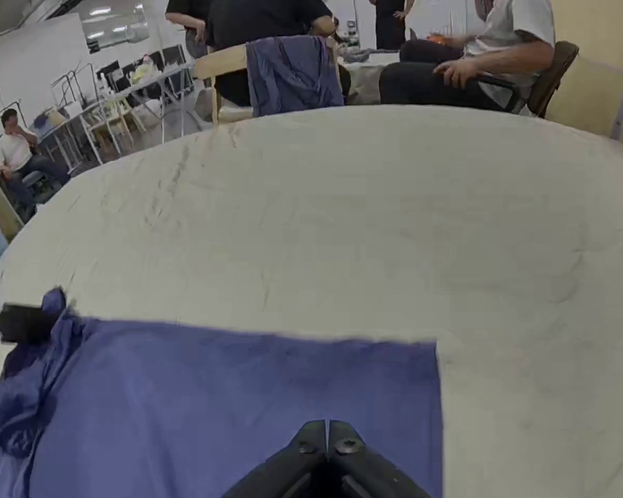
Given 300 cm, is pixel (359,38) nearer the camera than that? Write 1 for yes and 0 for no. 0
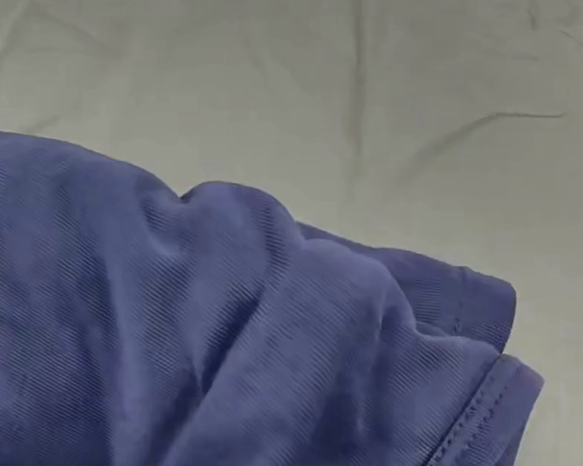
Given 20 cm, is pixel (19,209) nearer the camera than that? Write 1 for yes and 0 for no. 1
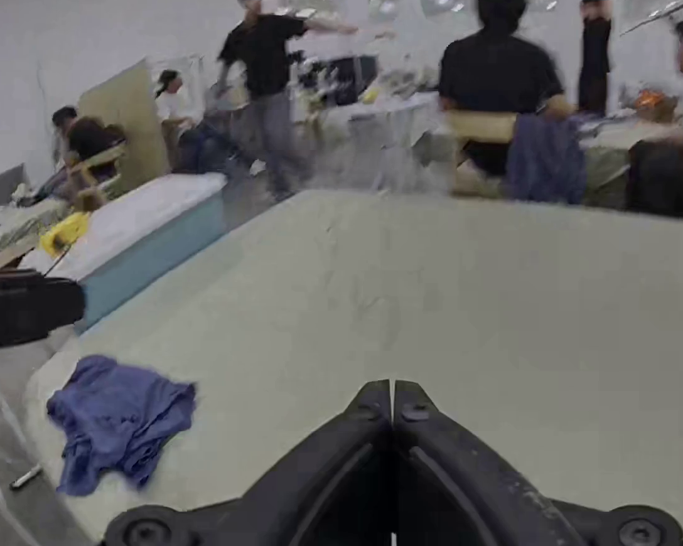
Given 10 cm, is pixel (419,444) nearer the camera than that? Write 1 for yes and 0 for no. 1
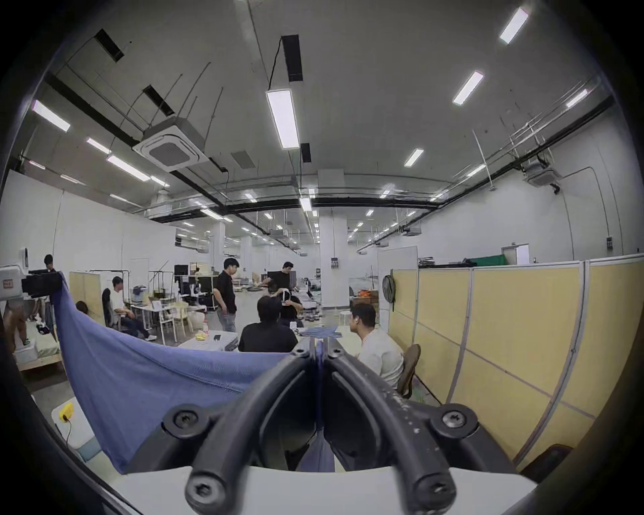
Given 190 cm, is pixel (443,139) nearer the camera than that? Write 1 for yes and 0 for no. 0
